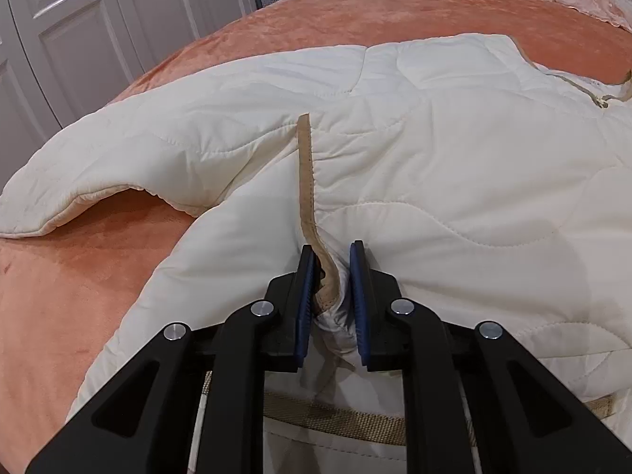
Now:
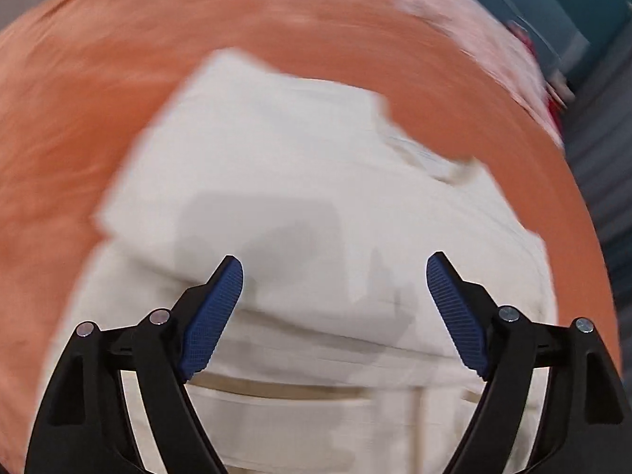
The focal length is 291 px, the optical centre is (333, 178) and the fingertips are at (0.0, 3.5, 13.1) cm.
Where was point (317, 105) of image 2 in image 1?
[449, 51]
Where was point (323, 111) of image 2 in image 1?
[458, 54]
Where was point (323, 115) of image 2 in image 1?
[459, 57]
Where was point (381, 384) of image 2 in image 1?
[627, 380]
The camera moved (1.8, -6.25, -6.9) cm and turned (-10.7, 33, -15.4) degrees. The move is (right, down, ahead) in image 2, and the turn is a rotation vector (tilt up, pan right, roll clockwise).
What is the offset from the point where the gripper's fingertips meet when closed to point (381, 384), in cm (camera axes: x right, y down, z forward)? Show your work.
Same point in image 1: (627, 380)
Lens distortion: too large to triangulate
Estimated depth ≈ 17.4 cm
Right of the camera ≈ 3.5 cm
Down from the camera ≈ 15.3 cm
Offset = (right, down, depth) − fingertips = (3.5, 15.3, 17.4) − (0.0, 3.5, 13.1) = (3.5, 11.8, 4.3) cm
Would closing now pinch that exact spot? no
